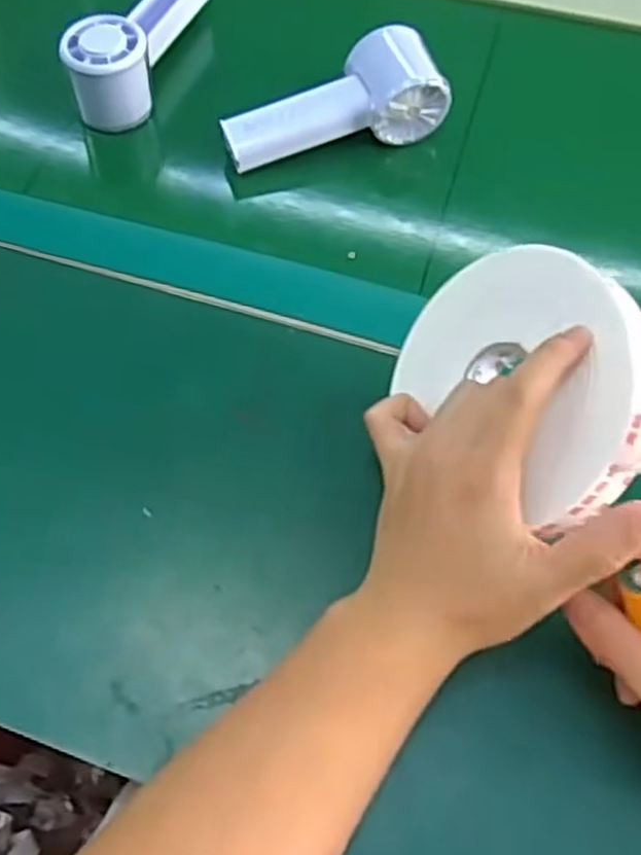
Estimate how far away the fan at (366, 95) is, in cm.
54.7
